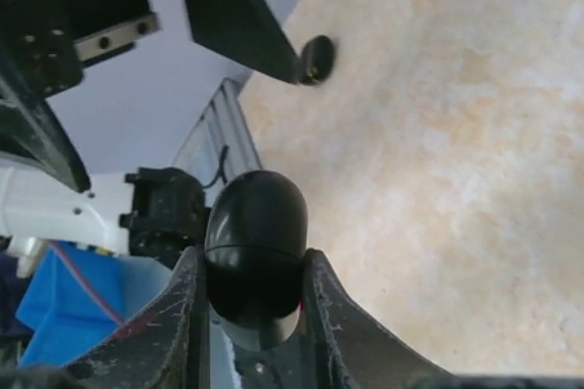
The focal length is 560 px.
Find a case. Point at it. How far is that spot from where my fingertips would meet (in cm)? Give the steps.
Where the fingertips would meet: at (262, 261), depth ≈ 14.9 cm
Case: at (255, 232), depth ≈ 12.8 cm
Forward = object depth - fingertip depth = 12.8 - 14.9 = -2.1 cm
Right of the fingertips ≈ -0.1 cm
Down from the fingertips ≈ -0.9 cm
Total distance = √(forward² + right² + down²) = √((-2.1)² + (-0.1)² + (-0.9)²) = 2.3 cm
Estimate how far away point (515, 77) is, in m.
0.393
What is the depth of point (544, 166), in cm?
35.3
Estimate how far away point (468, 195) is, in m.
0.398
